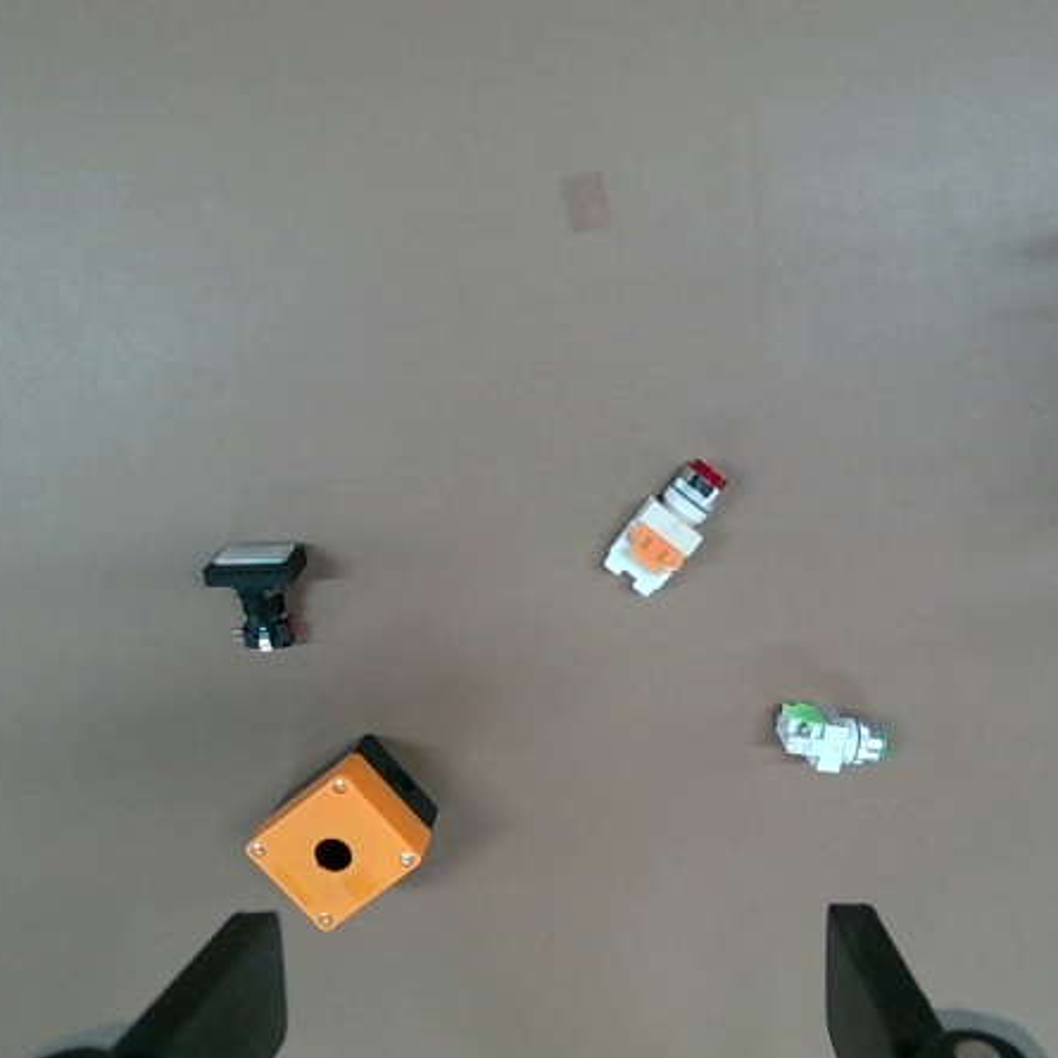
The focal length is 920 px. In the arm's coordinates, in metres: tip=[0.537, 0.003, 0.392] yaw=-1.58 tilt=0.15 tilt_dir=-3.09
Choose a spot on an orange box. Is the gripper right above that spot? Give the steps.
Orange box: at (350, 833)
Going straight down, the gripper lands at: (594, 526)
Error right in the image ≈ -0.142 m
Error up in the image ≈ -0.163 m
Image right, in the arm's axes = (cos(yaw), sin(yaw)) = (cos(-1.58), sin(-1.58)) = (-0.009, -1.000)
Image up, in the arm's axes = (-sin(yaw), cos(yaw)) = (1.000, -0.009)
Move = error right × image right + error up × image up = -0.142 × (-0.009, -1.000) + (-0.163) × (1.000, -0.009) = (-0.162, 0.143) m
Goal = tip + move = (0.537, 0.003) + (-0.162, 0.143) = (0.375, 0.146) m
Length of the move = √((-0.162)² + 0.143²) = 0.216 m
Lined up (within 0.02 m)? 0.216 ≥ 0.02, so no
